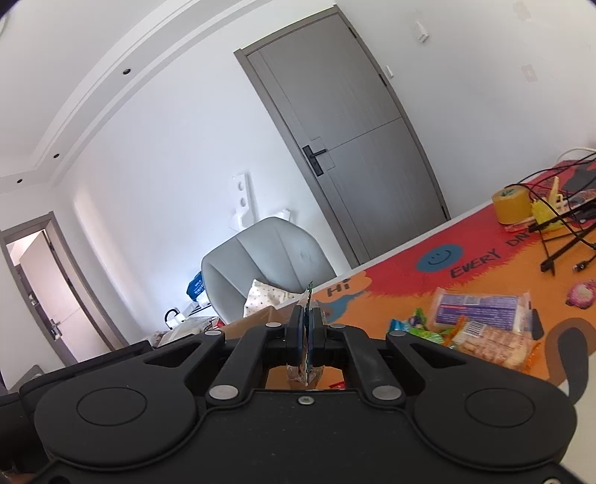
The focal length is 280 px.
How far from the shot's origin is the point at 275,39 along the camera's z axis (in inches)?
62.88

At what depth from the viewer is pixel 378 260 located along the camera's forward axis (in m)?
0.59

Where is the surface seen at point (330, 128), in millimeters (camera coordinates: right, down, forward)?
(170, -802, 1782)

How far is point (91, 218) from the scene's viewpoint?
6.821 feet

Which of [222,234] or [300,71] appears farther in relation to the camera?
[222,234]

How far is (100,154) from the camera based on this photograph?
1.89 meters

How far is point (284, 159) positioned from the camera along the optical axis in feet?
6.11

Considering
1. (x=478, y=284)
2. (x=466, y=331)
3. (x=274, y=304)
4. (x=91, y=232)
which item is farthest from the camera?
(x=91, y=232)

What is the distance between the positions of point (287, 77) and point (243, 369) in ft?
6.64

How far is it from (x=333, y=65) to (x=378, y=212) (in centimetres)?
110.7

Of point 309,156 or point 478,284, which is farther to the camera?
point 309,156

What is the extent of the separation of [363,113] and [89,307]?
3.03 metres

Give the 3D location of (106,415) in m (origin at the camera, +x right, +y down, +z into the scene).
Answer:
(-0.042, 0.036, 0.039)

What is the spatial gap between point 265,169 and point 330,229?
2.057 ft

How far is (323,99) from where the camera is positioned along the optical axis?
1.73m

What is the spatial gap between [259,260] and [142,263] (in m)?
1.71

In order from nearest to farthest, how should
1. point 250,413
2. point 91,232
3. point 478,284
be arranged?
point 250,413, point 478,284, point 91,232

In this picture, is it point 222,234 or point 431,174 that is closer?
point 431,174

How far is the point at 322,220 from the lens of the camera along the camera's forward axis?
1973 millimetres

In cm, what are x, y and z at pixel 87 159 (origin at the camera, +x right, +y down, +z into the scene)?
(-203.8, -81.0, 190.7)

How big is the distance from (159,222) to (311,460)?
2.35m

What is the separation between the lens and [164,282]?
2216mm

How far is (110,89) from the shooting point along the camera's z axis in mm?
1561
